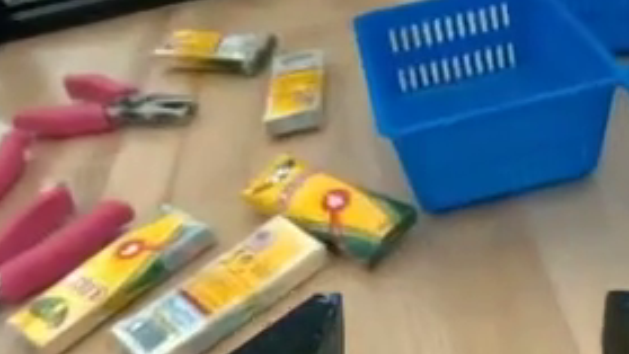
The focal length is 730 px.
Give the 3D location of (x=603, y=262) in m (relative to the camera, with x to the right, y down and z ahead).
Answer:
(0.125, 0.037, 0.300)

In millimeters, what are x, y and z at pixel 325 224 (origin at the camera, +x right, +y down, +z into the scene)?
(7, 23, 350)

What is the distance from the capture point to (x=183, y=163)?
0.472 metres

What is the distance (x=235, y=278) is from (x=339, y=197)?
0.063 metres

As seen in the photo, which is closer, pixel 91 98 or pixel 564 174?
pixel 564 174

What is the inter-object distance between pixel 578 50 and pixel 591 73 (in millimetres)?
20

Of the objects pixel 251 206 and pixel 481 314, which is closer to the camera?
pixel 481 314

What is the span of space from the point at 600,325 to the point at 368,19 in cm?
24.1

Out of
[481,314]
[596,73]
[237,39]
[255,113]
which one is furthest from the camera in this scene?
[237,39]

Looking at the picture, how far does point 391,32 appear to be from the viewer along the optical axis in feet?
1.458

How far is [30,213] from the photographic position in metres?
0.435

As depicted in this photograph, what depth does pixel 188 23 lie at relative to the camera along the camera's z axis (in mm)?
700

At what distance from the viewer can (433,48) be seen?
448 millimetres

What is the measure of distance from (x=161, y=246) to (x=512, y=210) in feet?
0.575

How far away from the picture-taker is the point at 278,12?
66.0 cm

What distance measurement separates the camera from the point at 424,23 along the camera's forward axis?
17.39 inches

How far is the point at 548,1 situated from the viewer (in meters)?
0.399
